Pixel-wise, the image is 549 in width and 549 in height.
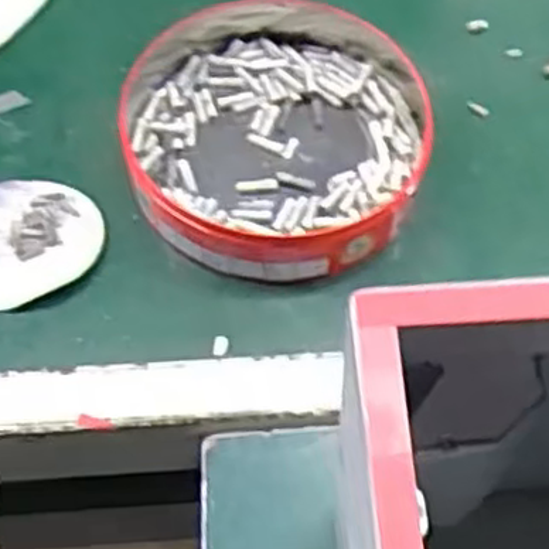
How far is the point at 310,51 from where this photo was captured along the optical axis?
0.882 meters

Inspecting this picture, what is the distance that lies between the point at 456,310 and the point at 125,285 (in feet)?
1.373

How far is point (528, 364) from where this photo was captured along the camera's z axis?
459 millimetres

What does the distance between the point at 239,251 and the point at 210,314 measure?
0.054 meters

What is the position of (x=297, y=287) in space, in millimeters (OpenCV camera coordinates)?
(19, 11, 757)

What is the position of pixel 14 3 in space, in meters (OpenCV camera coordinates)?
(-0.241, -0.252, 0.894)

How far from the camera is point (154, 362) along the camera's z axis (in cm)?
72.1

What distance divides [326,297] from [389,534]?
0.413 metres

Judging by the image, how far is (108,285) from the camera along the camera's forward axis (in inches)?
29.91

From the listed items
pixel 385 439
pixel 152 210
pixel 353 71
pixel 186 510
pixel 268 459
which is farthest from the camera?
pixel 186 510

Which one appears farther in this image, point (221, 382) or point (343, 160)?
point (343, 160)

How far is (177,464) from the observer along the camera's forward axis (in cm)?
77.2

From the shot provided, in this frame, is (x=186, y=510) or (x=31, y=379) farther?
(x=186, y=510)

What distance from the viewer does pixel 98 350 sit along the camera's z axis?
723mm

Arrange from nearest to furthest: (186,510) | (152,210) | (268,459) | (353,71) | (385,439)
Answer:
(385,439) → (268,459) → (152,210) → (353,71) → (186,510)

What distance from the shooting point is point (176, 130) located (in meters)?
0.828

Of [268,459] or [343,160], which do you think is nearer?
[268,459]

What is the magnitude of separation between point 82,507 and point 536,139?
2.569ft

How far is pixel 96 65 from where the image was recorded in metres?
0.876

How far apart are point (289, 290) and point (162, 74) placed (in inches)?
9.81

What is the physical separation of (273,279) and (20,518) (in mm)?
679

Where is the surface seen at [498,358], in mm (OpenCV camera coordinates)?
(110, 42, 463)

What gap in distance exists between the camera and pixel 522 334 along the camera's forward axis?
0.465 metres
